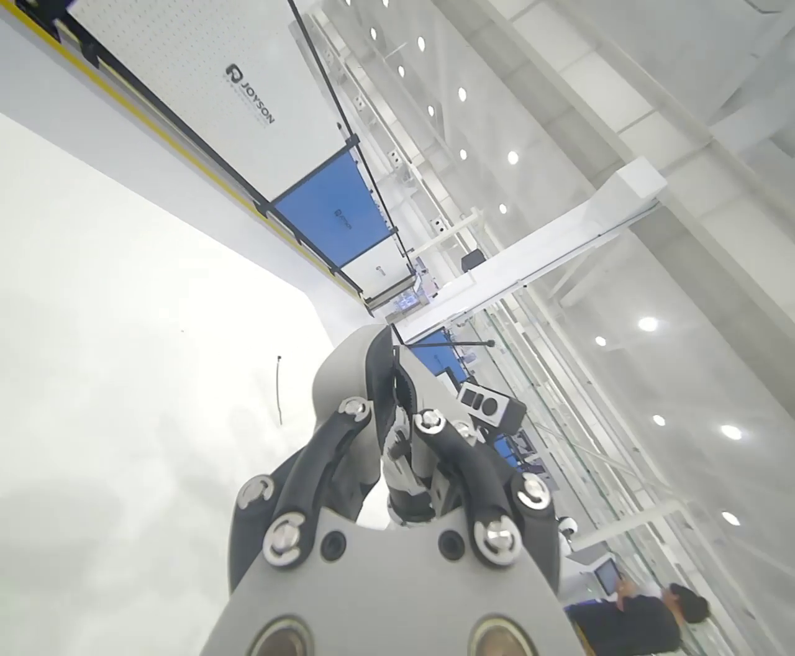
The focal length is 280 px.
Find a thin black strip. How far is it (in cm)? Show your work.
Pixel: (351, 142)
Edges: (273, 205), (358, 137)
Apparent size = sqrt((358 - 273)^2 + (205 - 137)^2) = 109 px
Actual size: about 85.6 cm
Depth = focal length * actual size / apparent size = 280 * 85.6 / 109 = 219.9 cm
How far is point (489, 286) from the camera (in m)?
3.270
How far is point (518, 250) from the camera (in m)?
3.065
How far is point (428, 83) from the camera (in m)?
4.151
